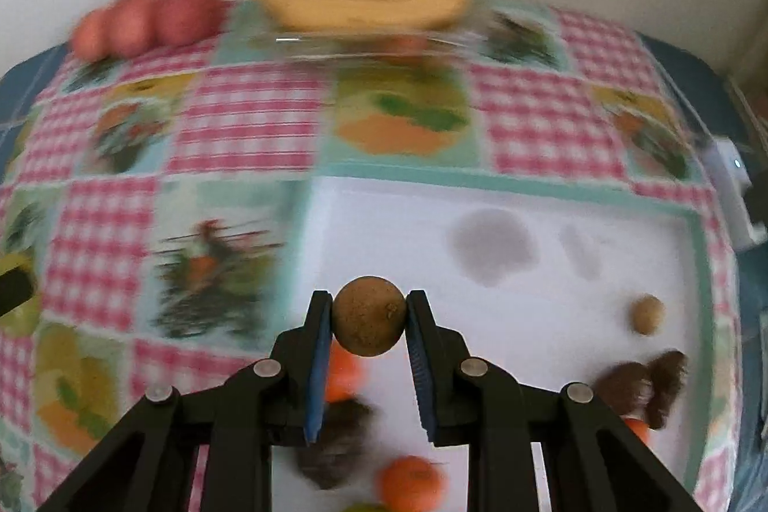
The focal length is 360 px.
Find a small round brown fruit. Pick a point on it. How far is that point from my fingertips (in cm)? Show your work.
Where the fingertips would meet: at (367, 308), depth ≈ 12.9 cm
Small round brown fruit: at (368, 315), depth ≈ 11.2 cm
Forward = object depth - fingertip depth = 11.2 - 12.9 = -1.7 cm
Right of the fingertips ≈ 0.0 cm
Down from the fingertips ≈ -0.3 cm
Total distance = √(forward² + right² + down²) = √((-1.7)² + 0.0² + (-0.3)²) = 1.7 cm
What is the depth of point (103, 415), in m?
0.17
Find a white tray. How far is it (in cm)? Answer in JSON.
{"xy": [396, 230], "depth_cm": 22.2}
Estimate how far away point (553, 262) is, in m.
0.21
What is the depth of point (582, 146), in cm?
24.6
